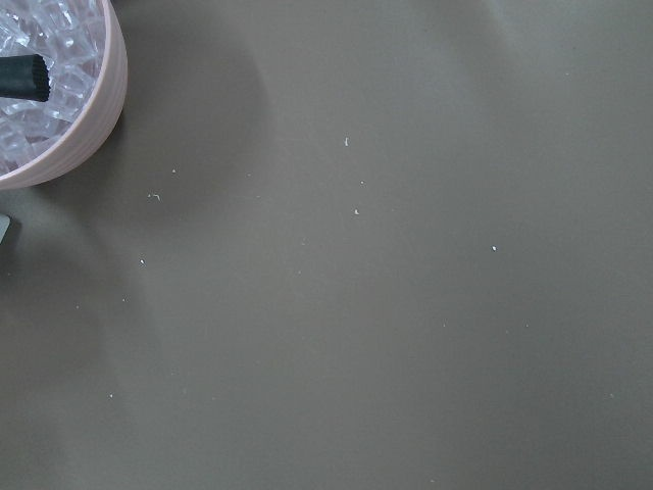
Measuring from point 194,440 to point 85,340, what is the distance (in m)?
0.12

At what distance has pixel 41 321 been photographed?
1.282 feet

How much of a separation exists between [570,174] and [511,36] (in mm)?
126

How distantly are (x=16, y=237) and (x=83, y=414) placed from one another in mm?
158

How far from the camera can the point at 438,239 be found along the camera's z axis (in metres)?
0.38

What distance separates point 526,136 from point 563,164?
0.04m

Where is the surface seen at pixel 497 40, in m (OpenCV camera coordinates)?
(0.143, -0.174, 0.397)

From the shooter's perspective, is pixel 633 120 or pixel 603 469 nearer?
pixel 603 469

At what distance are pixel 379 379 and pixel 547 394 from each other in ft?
0.43

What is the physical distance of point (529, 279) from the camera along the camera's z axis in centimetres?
37.7

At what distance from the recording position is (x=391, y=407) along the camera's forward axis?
0.37 m

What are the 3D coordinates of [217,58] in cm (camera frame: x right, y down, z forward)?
(-9.4, -16.2, 40.7)

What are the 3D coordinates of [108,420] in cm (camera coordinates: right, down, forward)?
(-17.5, 13.8, 38.0)

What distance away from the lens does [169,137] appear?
0.40m

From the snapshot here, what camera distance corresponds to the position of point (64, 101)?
361 millimetres

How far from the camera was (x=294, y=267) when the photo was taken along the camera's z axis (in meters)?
0.39

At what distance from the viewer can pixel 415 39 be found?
401 millimetres

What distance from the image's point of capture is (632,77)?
0.39m

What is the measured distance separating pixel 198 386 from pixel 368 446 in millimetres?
143

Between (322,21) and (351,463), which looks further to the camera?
(322,21)

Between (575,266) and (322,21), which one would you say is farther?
(322,21)
